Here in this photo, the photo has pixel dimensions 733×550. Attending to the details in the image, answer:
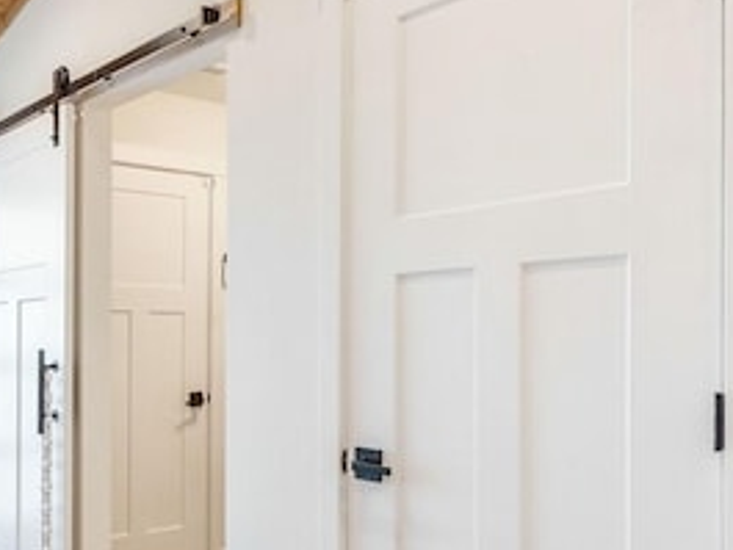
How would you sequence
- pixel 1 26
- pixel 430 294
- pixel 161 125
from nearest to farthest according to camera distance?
pixel 430 294
pixel 1 26
pixel 161 125

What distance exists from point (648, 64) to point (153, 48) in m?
1.50

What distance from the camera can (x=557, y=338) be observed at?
1.73m

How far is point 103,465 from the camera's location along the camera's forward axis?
294cm

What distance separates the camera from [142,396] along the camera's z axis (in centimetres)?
398

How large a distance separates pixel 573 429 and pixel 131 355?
8.84 feet

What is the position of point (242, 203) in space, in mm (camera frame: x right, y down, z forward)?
(-346, -193, 2366)

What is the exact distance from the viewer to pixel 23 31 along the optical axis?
332 cm

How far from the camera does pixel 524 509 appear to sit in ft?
5.72

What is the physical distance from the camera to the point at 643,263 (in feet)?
5.35

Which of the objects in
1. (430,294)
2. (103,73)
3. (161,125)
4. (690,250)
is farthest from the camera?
(161,125)

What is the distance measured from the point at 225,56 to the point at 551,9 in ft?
3.39

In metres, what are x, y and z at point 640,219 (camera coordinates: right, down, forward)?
(0.45, -0.09, 1.64)

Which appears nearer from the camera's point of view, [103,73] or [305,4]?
[305,4]

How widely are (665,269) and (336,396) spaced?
30.4 inches

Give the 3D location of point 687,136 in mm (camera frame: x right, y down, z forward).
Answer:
(506, -219, 1599)

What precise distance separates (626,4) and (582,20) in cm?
8

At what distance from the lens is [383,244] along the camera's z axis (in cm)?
201

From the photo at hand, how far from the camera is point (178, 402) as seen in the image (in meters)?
4.11

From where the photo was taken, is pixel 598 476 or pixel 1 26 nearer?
pixel 598 476

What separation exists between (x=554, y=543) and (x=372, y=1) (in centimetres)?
123

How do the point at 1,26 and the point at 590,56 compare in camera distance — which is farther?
the point at 1,26

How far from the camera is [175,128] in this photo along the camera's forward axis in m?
4.19
